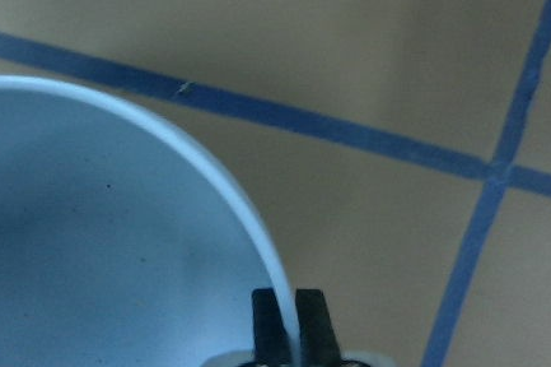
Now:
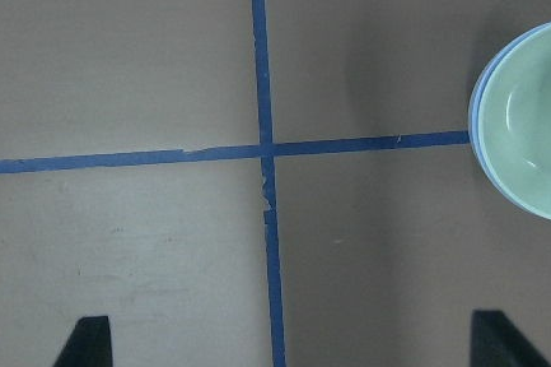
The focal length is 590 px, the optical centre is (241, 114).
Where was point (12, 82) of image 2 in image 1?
out of view
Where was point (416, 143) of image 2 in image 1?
[212, 106]
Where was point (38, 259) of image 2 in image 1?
out of view
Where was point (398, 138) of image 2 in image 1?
[183, 85]
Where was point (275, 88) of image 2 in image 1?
out of view
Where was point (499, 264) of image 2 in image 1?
hidden
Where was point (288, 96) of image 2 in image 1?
out of view
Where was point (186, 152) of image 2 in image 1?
out of view
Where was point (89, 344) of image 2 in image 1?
on the gripper
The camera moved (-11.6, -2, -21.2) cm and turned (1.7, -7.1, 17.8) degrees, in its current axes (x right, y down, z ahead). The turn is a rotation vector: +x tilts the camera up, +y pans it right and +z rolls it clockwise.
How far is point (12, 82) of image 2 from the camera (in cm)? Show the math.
In image 1: out of view, so can't triangulate
Estimated depth ≈ 45.2 cm
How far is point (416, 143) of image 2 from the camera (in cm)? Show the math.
In image 1: (212, 106)
Lens distortion: small
Without the rotation = (212, 106) rotated by (-1.7, 7.1, -17.8) degrees = (286, 121)
Shift in x = 286 - 416 = -130 px
Pixels from centre = 286 - 241 = 45 px
Depth = (focal length × move right - pixels from centre × move ahead) / shift = (590 × (-11.6) - 45 × (-21.2)) / (-130) = (-6844 - (-954)) / (-130) = -5890 / (-130) = 45.3 cm
